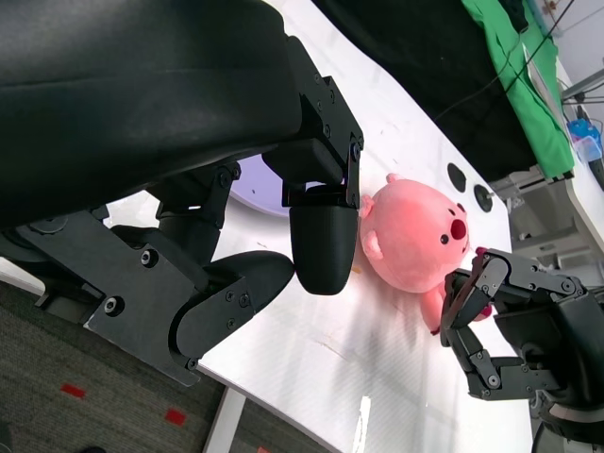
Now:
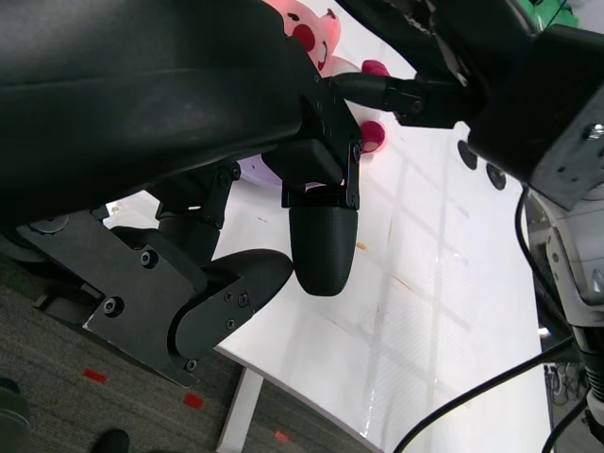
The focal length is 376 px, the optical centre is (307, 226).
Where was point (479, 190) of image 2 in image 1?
[468, 210]
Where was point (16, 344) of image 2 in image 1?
out of view
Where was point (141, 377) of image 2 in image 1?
[122, 392]
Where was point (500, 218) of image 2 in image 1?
[489, 239]
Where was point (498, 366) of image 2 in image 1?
hidden
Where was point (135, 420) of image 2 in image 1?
[114, 437]
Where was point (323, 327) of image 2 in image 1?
[319, 353]
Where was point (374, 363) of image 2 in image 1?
[367, 389]
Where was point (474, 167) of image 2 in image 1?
[462, 189]
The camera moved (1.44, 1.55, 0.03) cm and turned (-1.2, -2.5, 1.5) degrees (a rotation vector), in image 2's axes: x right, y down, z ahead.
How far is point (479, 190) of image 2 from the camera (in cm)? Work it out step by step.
In image 1: (468, 210)
Lens distortion: small
With the camera's turn undone = (468, 210) rotated by (1.2, 2.5, -1.5) degrees = (487, 197)
Parallax in x = 487 - 479 = 8 px, too small to triangulate
Depth ≈ 63.7 cm
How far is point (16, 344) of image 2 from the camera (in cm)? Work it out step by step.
In image 1: out of view, so can't triangulate
Depth ≈ 70.0 cm
